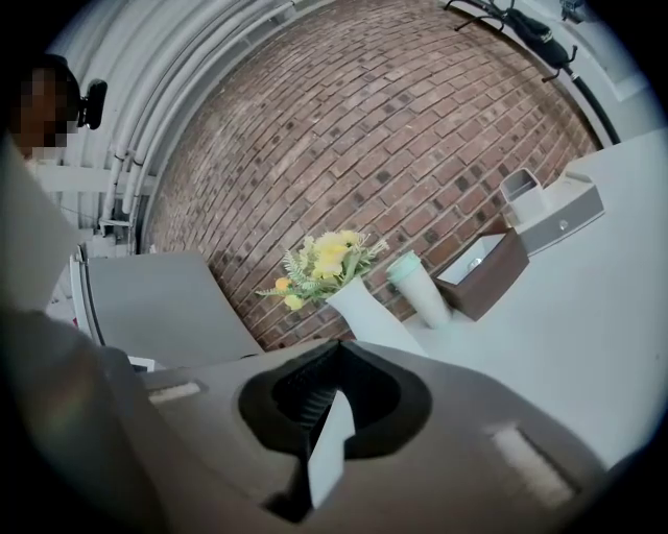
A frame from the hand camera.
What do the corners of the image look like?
The corners are dark, as in a photo taken through a round wide-angle lens.
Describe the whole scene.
A wide-angle view looks past a gripper toward a white surface in front of a brick wall. On the surface are a white vase of yellow flowers, a pale cup with a teal lid, a brown open box and a grey and white object. A person with a blurred face is partly visible at the left, near some white pipes.
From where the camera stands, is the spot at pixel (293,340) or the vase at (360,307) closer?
the vase at (360,307)
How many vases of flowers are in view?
There is one vase of flowers in view.
